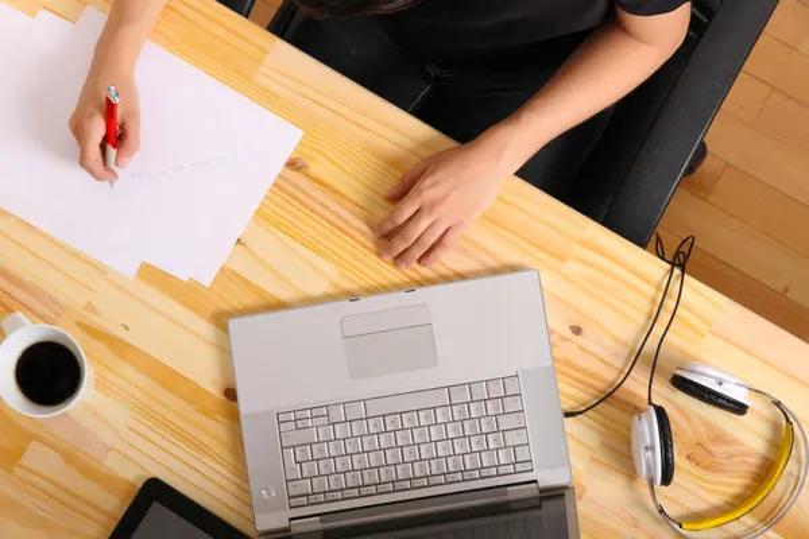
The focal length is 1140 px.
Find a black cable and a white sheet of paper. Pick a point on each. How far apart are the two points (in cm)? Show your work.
Black cable: at (673, 266), depth ~ 129.3 cm
White sheet of paper: at (201, 151), depth ~ 130.9 cm
Difference across the image ~ 55.2 cm
Depth difference = 130.9 - 129.3 = 1.6 cm
Straight-line distance = sqrt(difference across the image**2 + depth difference**2) = sqrt(55.2**2 + 1.6**2) = 55.2 cm
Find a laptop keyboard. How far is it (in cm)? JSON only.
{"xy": [405, 441], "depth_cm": 126.6}
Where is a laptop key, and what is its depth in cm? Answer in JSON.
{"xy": [407, 402], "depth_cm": 127.3}
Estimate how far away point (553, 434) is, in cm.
126.7
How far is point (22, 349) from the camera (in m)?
1.26
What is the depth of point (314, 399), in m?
1.28
